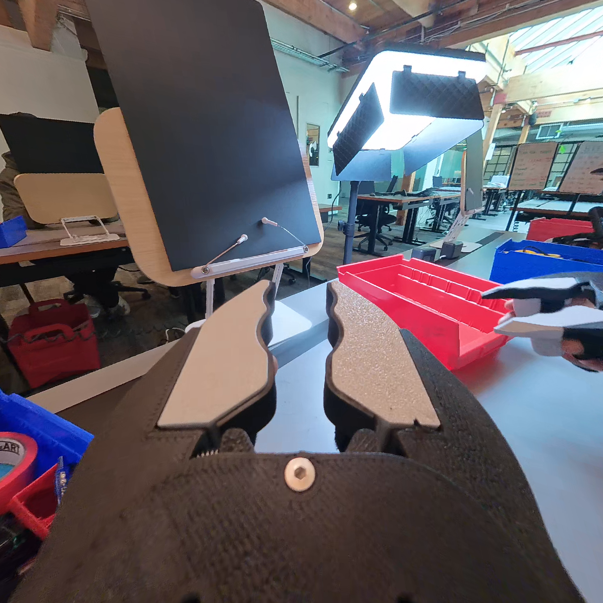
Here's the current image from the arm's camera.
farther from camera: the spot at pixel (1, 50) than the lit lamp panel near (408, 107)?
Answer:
yes
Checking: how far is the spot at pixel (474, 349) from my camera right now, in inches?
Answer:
roughly 15.0 inches
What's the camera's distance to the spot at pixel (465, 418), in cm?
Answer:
roughly 6.4 centimeters
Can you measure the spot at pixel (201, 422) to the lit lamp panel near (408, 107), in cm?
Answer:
roughly 51.8 centimeters
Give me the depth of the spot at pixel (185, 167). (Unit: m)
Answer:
roughly 0.364 meters
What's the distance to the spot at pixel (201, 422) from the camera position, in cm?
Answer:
roughly 6.3 centimeters
